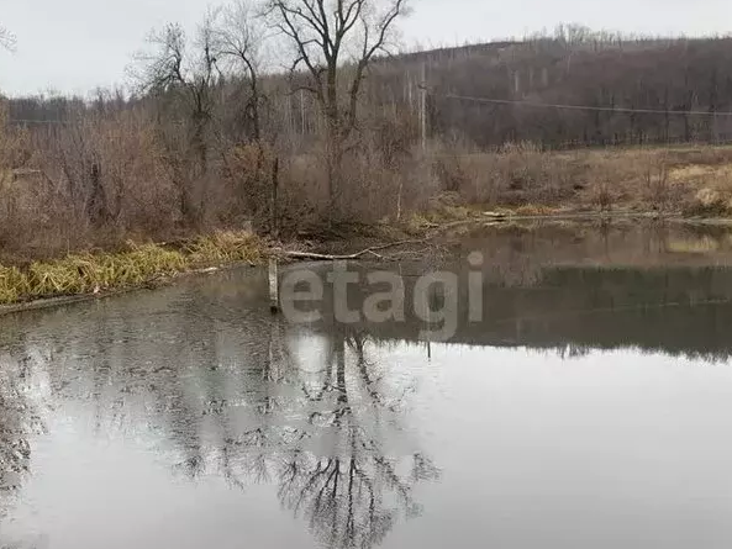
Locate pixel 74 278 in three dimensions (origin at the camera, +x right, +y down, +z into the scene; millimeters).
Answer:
(-6913, 92, 19497)

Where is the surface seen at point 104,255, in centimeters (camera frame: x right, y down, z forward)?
(-685, -48, 2150)

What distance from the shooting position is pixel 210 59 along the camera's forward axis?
115 feet

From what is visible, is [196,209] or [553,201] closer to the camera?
[196,209]

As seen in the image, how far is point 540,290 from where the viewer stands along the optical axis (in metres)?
20.4

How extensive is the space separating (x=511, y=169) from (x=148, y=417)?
44809 mm

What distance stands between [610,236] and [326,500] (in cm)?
3176

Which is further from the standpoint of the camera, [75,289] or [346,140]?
[346,140]

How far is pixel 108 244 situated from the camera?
74.2ft

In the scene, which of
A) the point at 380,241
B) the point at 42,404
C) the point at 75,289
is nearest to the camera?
the point at 42,404

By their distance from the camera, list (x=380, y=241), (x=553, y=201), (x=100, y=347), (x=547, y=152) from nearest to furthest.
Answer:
(x=100, y=347) < (x=380, y=241) < (x=553, y=201) < (x=547, y=152)

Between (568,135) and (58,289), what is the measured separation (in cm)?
6119

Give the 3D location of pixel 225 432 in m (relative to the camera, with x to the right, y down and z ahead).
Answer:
(-1.60, 1.80, 9.27)

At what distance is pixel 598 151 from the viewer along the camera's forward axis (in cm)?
6718

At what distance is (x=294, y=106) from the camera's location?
4370cm

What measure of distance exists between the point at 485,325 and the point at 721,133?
209 ft

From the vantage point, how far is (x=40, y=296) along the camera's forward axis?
18651 mm

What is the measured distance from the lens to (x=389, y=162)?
3620 centimetres

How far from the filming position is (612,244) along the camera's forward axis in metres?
32.8

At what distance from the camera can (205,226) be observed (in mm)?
27203

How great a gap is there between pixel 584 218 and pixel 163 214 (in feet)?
94.1

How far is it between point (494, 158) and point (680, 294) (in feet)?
113

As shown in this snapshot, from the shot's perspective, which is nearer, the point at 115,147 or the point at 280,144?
the point at 115,147
